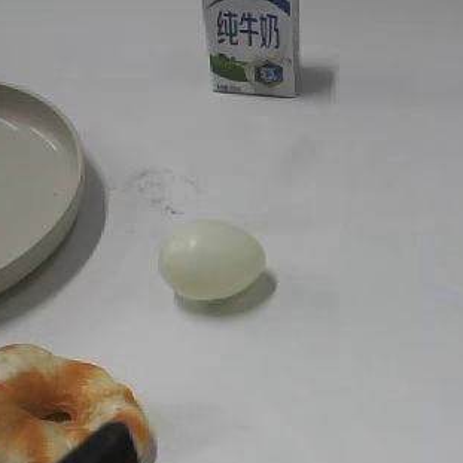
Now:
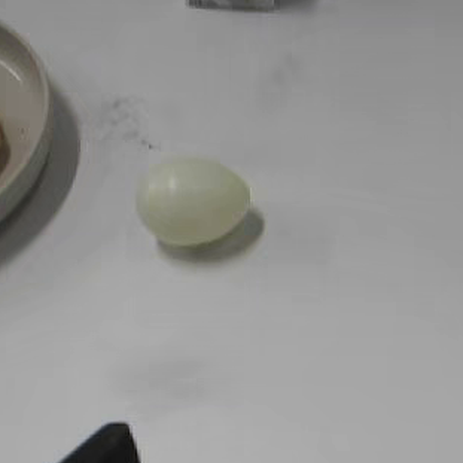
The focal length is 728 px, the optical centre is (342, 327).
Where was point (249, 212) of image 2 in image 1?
[263, 272]
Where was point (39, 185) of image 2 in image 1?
[68, 243]
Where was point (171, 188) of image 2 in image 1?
[193, 246]
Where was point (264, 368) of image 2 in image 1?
[271, 417]
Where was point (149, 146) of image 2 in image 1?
[172, 212]
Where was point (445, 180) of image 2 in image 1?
[448, 250]
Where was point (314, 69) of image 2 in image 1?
[328, 148]
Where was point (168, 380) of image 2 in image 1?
[180, 426]
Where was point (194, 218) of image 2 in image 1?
[212, 274]
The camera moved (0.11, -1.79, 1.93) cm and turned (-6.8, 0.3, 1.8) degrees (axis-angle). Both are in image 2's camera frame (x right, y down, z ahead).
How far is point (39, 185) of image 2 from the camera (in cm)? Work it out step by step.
In image 1: (68, 243)
Lens distortion: small
With the camera's turn undone = (68, 243) rotated by (6.8, -0.3, -1.8) degrees = (54, 163)
Disparity in y = 163 − 185 = -22 px
Pixels from centre = 163 − 327 = -164 px
Depth = (focal length × move down − pixels from centre × move ahead) / disparity = (728 × (-1.79) − (-164) × 1.93) / (-22) = (-1303.12 − (-316.52)) / (-22) = -986.6 / (-22) = 44.8 cm
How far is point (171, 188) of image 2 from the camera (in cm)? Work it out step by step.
In image 1: (193, 246)
Lens distortion: small
With the camera's turn undone = (193, 246) rotated by (6.8, -0.3, -1.8) degrees = (182, 162)
Disparity in y = 162 − 188 = -26 px
Pixels from centre = 162 − 327 = -165 px
Depth = (focal length × move down − pixels from centre × move ahead) / disparity = (728 × (-1.79) − (-165) × 1.93) / (-26) = (-1303.12 − (-318.45)) / (-26) = -984.67 / (-26) = 37.9 cm
